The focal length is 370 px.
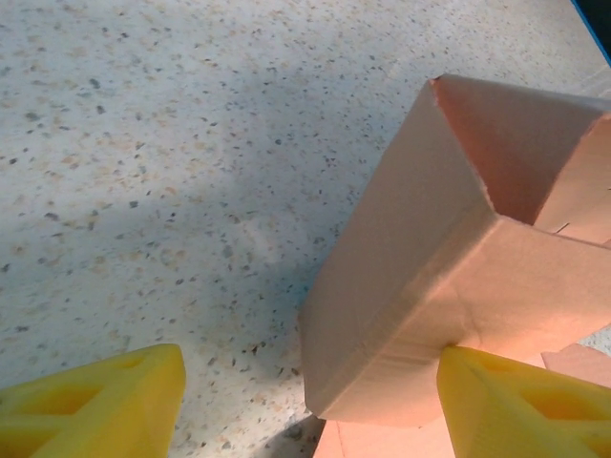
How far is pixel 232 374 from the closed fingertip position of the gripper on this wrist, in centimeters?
5.3

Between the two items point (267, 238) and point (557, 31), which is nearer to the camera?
point (267, 238)

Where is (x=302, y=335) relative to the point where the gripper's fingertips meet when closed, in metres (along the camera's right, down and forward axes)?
(-0.003, 0.008, 0.052)

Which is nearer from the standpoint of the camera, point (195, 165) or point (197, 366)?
point (197, 366)

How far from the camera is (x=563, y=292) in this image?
7.4cm

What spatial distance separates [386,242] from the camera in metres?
0.092

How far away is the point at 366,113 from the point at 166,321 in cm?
16.1

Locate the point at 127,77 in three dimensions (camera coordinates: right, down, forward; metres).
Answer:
(-0.074, -0.063, 0.153)

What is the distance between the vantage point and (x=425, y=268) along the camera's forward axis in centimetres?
7.3

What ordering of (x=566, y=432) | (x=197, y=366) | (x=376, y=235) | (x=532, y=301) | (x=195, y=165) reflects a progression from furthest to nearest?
(x=195, y=165)
(x=197, y=366)
(x=376, y=235)
(x=532, y=301)
(x=566, y=432)

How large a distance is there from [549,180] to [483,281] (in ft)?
0.070

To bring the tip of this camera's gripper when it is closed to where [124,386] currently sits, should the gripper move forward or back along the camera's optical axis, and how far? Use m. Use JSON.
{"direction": "back", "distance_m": 0.025}

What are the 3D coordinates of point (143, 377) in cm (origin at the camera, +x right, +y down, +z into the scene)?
(-3.2, 3.0, 7.4)

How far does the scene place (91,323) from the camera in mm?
118

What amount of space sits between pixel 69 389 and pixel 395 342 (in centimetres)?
6.8

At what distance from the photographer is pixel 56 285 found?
11.7 centimetres

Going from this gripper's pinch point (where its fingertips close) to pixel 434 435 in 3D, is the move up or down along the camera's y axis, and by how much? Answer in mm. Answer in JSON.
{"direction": "down", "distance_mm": 60}

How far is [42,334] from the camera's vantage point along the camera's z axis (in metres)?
0.111

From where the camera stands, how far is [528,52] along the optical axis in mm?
389

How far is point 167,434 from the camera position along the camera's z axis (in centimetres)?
8.5

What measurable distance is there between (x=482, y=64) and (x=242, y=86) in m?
0.247

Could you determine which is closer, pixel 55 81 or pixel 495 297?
pixel 495 297

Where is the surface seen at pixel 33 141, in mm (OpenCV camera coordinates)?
(-94, -30, 127)

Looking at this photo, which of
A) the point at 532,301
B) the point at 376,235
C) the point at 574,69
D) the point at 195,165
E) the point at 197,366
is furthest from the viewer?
the point at 574,69

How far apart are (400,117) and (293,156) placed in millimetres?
93

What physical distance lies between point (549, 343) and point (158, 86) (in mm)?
166

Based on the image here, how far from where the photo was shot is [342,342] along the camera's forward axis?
0.105 meters
